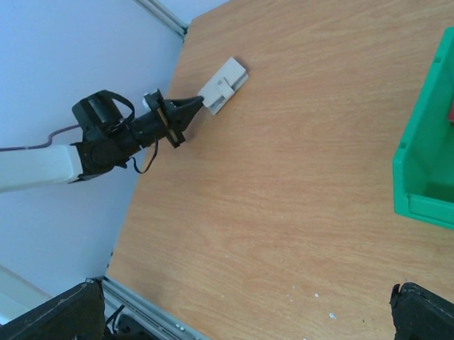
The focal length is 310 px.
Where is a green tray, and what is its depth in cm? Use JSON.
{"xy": [446, 166], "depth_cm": 33.0}
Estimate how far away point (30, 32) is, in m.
0.650
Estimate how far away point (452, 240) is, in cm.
30.7
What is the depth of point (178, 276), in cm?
55.9
